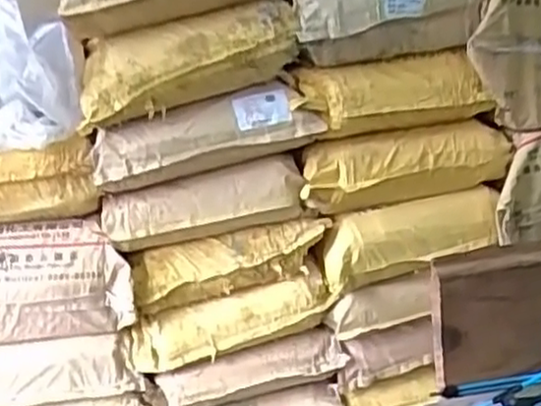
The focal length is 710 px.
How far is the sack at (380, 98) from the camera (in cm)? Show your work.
Opposite edges: (295, 105), (482, 83)
Actual span ≈ 35.8 cm
Span in the image = √((482 − 295)² + (105 − 83)²) = 188 px
Depth = focal length × actual span ÷ span in the image = 710 × 35.8 ÷ 188 = 135.2 cm
